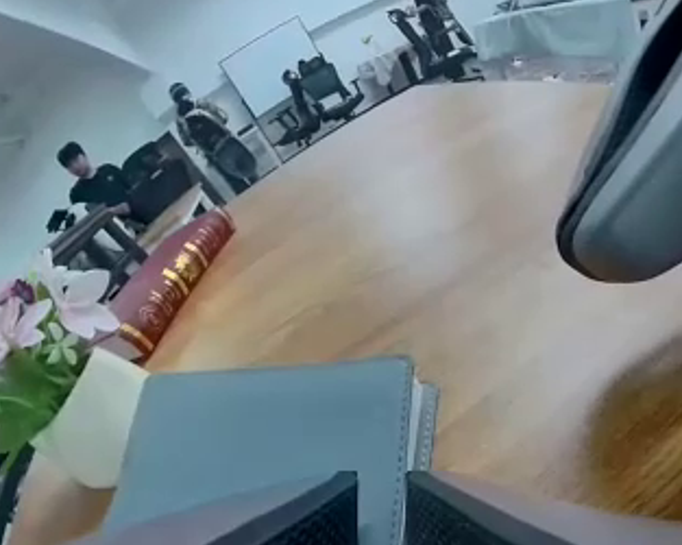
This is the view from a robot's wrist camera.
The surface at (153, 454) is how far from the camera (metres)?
About 0.17 metres from the camera.
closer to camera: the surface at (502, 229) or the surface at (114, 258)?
Closer: the surface at (502, 229)
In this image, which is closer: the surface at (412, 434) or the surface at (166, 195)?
the surface at (412, 434)
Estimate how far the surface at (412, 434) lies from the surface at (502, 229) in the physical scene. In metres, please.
~0.15 metres
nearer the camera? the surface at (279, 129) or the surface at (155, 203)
Going with the surface at (155, 203).
